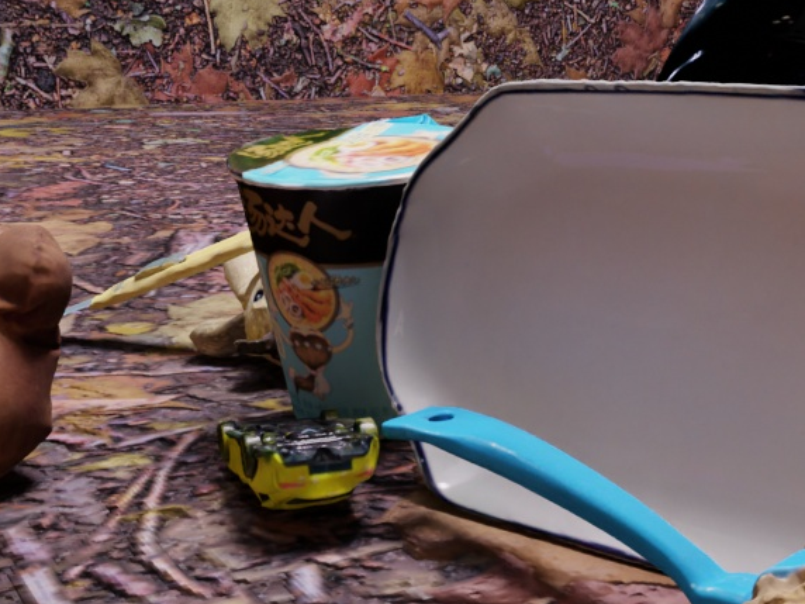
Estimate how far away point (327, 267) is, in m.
0.51
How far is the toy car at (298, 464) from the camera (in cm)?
48.8
